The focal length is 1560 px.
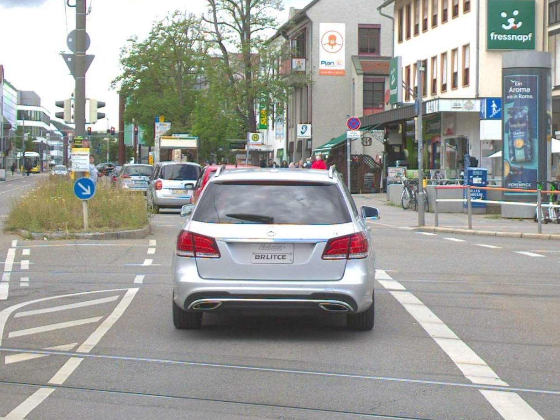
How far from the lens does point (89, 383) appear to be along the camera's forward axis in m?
11.5

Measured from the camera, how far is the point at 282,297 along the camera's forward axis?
1289 centimetres

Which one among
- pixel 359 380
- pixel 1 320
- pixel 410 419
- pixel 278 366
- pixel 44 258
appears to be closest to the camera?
pixel 410 419

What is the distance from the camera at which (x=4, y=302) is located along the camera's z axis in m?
17.6

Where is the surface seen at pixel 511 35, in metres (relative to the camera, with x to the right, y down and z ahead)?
(9.12, -6.82, 61.30)

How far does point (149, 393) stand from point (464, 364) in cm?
285

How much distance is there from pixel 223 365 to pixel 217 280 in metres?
0.91

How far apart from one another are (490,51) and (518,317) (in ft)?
154

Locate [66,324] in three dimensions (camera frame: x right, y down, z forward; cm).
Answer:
(-207, 110, 1523)

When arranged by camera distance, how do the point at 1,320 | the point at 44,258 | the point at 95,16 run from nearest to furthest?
the point at 1,320, the point at 44,258, the point at 95,16

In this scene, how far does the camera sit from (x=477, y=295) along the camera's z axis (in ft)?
59.8

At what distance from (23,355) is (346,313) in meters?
2.67

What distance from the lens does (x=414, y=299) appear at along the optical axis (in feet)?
58.1

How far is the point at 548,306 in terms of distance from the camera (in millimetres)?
16954

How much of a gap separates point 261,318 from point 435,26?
6114cm

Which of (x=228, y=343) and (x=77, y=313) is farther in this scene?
(x=77, y=313)

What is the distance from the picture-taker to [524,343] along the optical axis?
13895mm

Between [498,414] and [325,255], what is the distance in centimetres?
328

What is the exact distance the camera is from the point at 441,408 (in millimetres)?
10329

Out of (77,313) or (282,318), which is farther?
(77,313)

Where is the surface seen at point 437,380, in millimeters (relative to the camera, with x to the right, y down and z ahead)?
(1175, 1263, 11670)

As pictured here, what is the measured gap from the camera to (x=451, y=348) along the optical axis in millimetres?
13487

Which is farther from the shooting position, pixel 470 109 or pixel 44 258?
pixel 470 109
